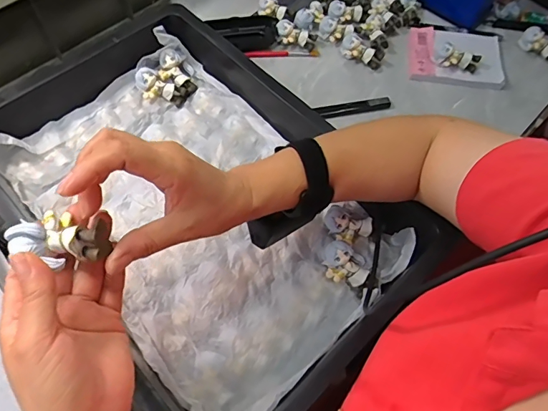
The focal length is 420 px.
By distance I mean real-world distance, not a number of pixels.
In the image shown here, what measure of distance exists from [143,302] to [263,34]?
39.6cm

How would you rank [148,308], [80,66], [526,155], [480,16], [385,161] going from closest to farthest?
1. [526,155]
2. [385,161]
3. [148,308]
4. [80,66]
5. [480,16]

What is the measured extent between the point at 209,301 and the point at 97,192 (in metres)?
0.181

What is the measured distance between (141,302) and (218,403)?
119 mm

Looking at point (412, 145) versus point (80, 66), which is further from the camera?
point (80, 66)

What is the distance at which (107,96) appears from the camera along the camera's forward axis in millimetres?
516

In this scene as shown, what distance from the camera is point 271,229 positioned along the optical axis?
0.379 meters

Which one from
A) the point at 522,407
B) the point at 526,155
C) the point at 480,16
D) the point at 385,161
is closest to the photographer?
the point at 522,407

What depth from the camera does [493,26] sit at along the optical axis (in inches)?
21.26

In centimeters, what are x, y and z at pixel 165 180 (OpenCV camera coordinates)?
(-7.0, -1.7, 27.2)

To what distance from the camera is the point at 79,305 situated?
0.897 ft

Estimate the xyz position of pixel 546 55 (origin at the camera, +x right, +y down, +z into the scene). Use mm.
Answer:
(347, -191, 532)

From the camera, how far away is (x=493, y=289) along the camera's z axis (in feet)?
0.823

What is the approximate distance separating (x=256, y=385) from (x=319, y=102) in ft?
1.166

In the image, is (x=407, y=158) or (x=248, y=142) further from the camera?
(x=248, y=142)

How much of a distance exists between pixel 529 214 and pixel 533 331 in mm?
83

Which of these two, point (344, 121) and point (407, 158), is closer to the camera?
point (407, 158)

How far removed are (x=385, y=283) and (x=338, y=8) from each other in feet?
1.257

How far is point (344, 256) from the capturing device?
415mm

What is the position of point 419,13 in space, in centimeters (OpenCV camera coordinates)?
(19.3, -25.4, 55.5)

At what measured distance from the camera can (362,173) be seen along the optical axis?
35.6 cm

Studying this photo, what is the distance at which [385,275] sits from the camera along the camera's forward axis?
41.5 centimetres

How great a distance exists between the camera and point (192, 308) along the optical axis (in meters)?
0.404
